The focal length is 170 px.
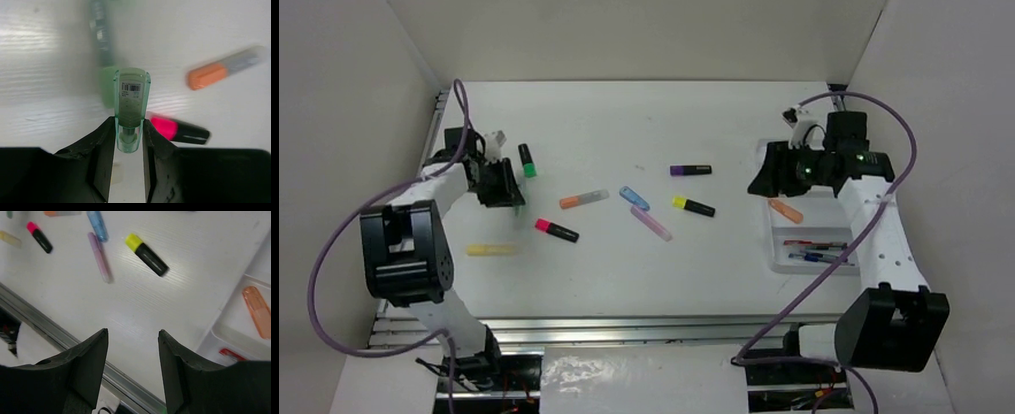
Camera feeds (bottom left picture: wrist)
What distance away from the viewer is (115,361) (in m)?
0.398

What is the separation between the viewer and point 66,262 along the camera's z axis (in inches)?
17.02

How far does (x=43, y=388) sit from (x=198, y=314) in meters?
0.290

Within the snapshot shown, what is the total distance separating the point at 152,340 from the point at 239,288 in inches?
7.32

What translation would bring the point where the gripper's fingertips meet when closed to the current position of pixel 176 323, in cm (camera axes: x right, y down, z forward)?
(7.9, 0.4, 17.6)

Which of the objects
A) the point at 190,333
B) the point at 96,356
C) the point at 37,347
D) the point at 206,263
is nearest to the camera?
the point at 96,356

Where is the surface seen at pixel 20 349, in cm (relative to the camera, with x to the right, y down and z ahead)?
(-39.9, 12.8, 55.4)

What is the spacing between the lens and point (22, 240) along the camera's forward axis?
0.500 meters

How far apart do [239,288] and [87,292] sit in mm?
325

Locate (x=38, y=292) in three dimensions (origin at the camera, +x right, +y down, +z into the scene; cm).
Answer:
(-30.2, -5.8, 49.4)

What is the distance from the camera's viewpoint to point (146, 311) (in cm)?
35.0

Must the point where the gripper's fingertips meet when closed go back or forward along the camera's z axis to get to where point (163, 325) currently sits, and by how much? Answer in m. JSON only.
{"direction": "forward", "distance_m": 0.189}

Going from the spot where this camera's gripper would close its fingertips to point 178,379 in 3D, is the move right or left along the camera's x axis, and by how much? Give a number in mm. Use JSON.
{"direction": "right", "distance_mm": 23}

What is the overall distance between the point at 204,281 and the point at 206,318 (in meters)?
0.065

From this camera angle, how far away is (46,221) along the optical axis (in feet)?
1.471

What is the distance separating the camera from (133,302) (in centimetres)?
36.1

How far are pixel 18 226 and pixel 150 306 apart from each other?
488mm

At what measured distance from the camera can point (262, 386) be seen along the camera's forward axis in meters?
0.031

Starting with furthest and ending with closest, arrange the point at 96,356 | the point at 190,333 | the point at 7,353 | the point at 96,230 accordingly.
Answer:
1. the point at 7,353
2. the point at 96,230
3. the point at 190,333
4. the point at 96,356

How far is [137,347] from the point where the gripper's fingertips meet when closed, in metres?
0.228

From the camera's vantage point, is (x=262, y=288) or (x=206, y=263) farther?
(x=206, y=263)

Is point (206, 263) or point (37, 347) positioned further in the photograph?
point (37, 347)

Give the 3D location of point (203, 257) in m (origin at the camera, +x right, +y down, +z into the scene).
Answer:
(0.114, -0.095, 0.292)

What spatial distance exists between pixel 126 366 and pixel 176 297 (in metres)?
0.196

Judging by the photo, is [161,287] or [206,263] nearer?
[206,263]

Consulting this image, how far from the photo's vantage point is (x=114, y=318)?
386 mm

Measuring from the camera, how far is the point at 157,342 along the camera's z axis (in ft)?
1.140
